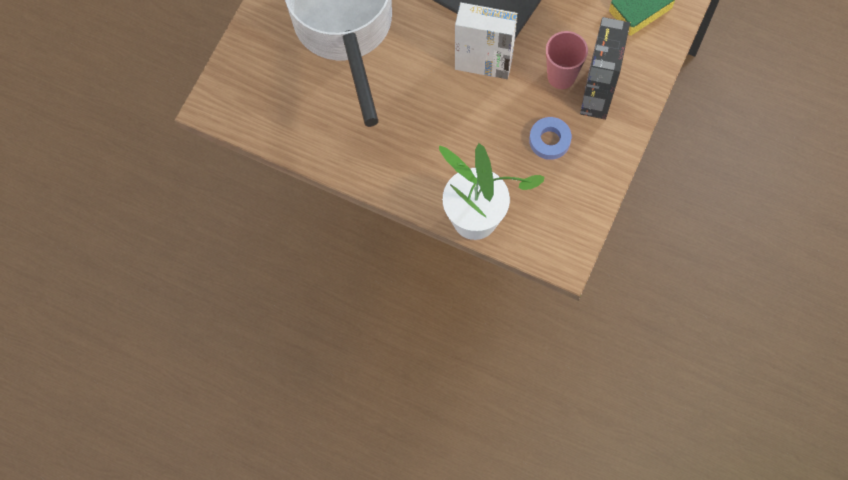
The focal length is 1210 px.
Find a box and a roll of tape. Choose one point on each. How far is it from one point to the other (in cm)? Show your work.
Box: at (484, 40), depth ≈ 185.2 cm
Roll of tape: at (552, 127), depth ≈ 191.8 cm
Offset across the image ≈ 16.9 cm
Depth offset = 191.8 − 185.2 = 6.6 cm
Straight-line distance = √(offset across the image² + depth offset²) = √(16.9² + 6.6²) = 18.1 cm
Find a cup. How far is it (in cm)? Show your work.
Position in the image: (565, 55)
Opposite edges: (567, 31), (567, 88)
Size in the image = 88 − 31 = 57 px
Real size ≈ 9.2 cm
Depth = focal length × real size / size in the image = 1210 × 9.2 / 57 = 195.3 cm
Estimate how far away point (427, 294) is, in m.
2.756
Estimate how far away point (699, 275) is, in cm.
275.6
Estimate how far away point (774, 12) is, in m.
2.957
